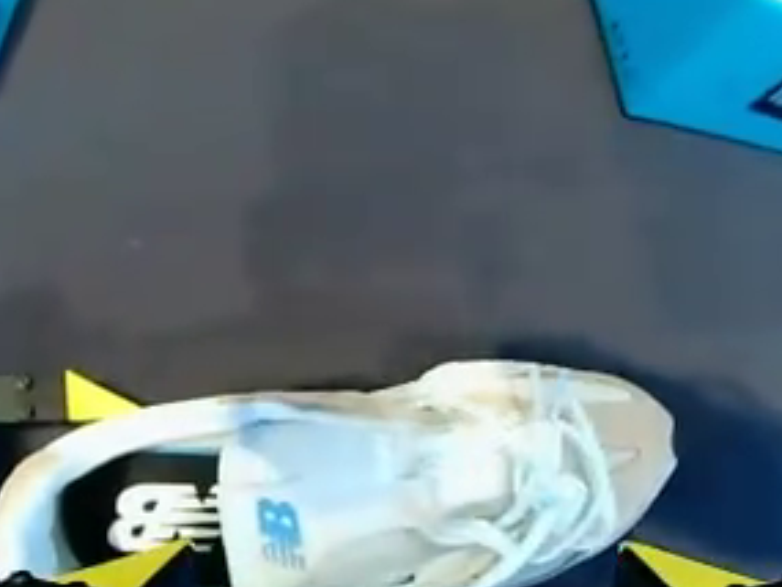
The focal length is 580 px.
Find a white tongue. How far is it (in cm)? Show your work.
Location: (325, 497)
Opposite edges: (222, 525), (508, 472)
Size in the image = sqrt((508 - 222)**2 + (525 - 472)**2) = 291 px
Real size ~ 9.5 cm
Distance from the camera = focal length * real size / size in the image = 580 * 9.5 / 291 = 18.9 cm
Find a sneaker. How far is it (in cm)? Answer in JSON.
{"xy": [445, 489], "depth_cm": 18.4}
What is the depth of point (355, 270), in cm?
28.8
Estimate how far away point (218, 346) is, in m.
0.268
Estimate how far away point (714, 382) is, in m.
0.325
